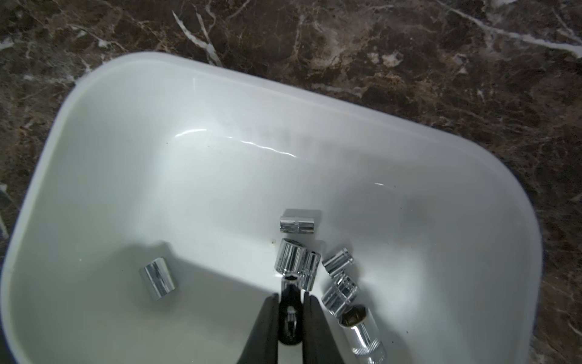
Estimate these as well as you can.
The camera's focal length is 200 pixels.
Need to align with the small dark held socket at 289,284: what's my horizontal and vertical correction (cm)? left: 0.0 cm, up: 0.5 cm
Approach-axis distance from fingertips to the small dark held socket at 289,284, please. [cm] 0.6 cm
